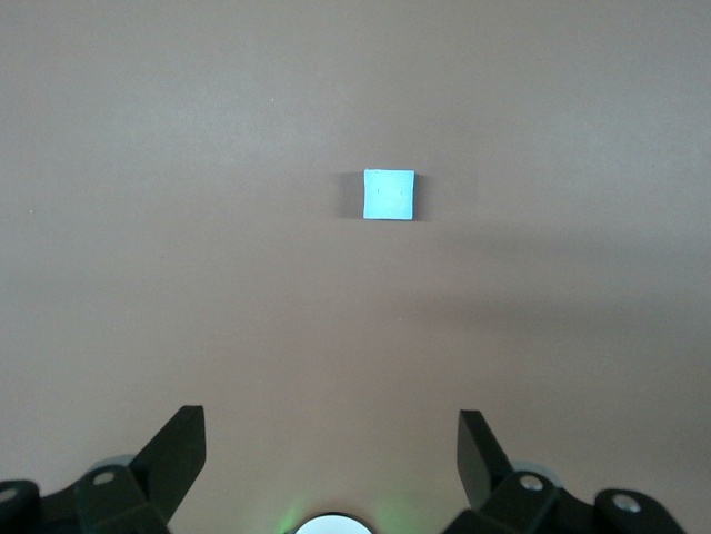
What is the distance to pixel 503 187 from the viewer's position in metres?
0.58

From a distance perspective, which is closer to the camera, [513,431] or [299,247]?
[299,247]

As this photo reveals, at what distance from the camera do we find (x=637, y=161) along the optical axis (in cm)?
56.5

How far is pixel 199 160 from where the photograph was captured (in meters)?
0.59

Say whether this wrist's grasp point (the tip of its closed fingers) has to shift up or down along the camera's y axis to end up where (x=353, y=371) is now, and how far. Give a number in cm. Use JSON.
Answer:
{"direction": "down", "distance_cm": 8.6}

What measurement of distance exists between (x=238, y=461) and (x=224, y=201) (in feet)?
1.34

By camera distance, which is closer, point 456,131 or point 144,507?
point 144,507

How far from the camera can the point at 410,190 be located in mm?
527

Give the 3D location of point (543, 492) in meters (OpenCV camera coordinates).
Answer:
(0.044, 0.052, 0.101)

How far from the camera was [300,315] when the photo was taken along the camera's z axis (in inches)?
24.74

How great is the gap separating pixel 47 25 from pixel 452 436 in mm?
803

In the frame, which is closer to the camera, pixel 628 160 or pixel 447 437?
pixel 628 160

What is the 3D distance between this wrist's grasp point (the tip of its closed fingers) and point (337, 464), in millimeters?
568

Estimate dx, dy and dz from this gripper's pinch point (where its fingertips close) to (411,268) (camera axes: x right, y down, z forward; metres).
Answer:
(0.084, -0.067, 0.443)

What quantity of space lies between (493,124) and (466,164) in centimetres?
6.1

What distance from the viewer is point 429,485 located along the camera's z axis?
67.9 cm

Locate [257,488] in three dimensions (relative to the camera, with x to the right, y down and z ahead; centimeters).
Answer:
(-16.5, 35.2, 69.4)

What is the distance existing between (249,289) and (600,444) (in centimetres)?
57.8

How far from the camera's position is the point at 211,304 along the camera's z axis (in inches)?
24.84

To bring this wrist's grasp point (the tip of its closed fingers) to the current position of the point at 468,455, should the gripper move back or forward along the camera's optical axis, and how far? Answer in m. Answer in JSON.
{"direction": "back", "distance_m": 0.025}

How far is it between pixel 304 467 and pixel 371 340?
24.0 centimetres

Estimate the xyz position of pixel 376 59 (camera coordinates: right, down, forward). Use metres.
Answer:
(0.022, -0.273, 0.552)

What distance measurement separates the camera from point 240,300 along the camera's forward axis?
628 millimetres

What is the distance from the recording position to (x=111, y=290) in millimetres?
633

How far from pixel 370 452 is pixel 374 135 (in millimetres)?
473

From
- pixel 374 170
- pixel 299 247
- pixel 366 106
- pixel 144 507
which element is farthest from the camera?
pixel 299 247

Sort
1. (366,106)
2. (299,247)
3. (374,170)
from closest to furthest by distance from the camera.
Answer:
1. (374,170)
2. (366,106)
3. (299,247)
